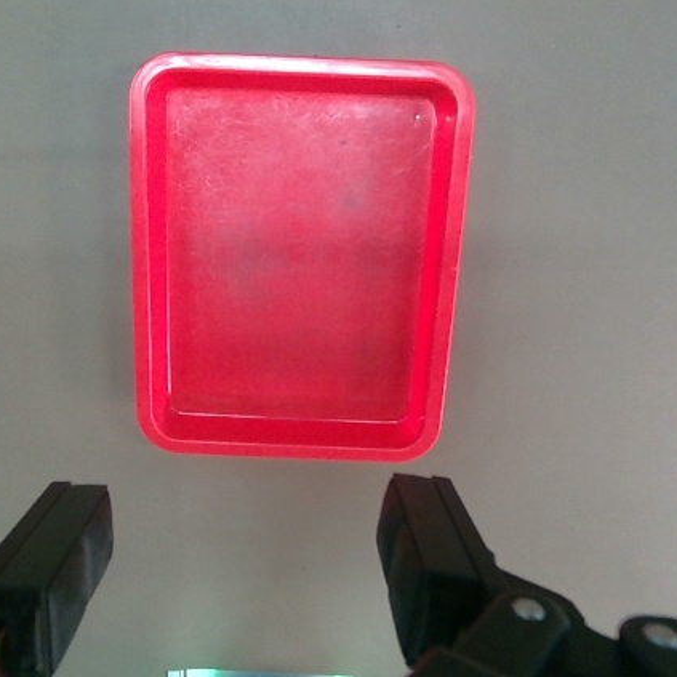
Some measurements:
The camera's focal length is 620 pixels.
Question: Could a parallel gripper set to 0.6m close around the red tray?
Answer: yes

